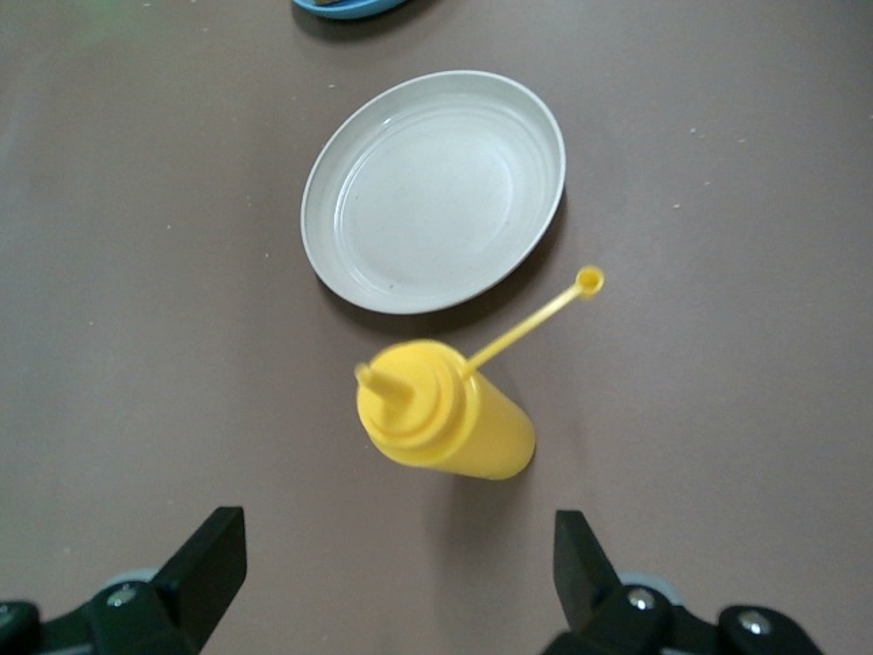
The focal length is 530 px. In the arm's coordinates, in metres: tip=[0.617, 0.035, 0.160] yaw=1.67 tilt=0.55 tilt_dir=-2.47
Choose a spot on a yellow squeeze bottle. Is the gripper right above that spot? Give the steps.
Yellow squeeze bottle: pixel (431, 412)
Where the gripper would land: (507, 517)
Offset right in the picture ≈ 0.006 m, ignoring height (the point only appears left of the landing spot because of the viewpoint)
Offset up in the picture ≈ 0.036 m
Picture right, in the arm's axes = (cos(yaw), sin(yaw)) = (cos(1.67), sin(1.67)) = (-0.099, 0.995)
Picture up, in the arm's axes = (-sin(yaw), cos(yaw)) = (-0.995, -0.099)
Move = offset right · picture right + offset up · picture up = 0.006 · (-0.099, 0.995) + 0.036 · (-0.995, -0.099) = (-0.036, 0.002) m
Target = tip + move = (0.617, 0.035) + (-0.036, 0.002) = (0.581, 0.037) m
Distance to move = √((-0.036)² + 0.002²) = 0.036 m
Lined up (within 0.02 m)? 0.036 ≥ 0.02, so no
